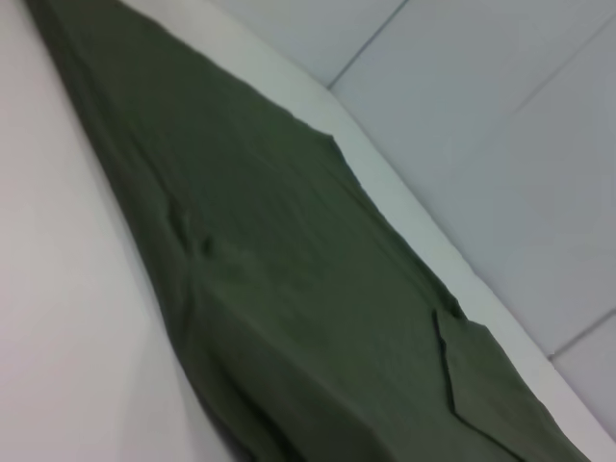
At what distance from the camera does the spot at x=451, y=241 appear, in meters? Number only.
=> 1.095
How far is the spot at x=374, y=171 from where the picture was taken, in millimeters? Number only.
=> 1045
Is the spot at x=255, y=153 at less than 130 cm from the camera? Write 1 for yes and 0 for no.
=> 1
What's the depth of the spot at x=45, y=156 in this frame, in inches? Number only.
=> 13.2
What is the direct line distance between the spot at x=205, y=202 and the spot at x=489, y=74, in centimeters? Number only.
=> 86.6
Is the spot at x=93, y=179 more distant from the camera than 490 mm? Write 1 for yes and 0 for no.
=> 0
